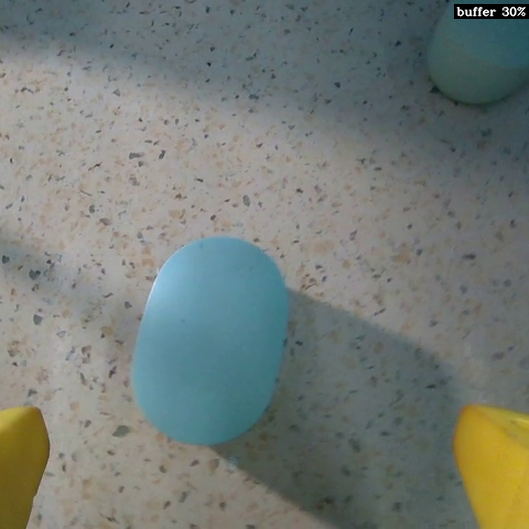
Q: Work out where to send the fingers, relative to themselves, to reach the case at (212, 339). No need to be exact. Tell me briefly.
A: Go 1 centimetre left, 0 centimetres up and 3 centimetres forward.
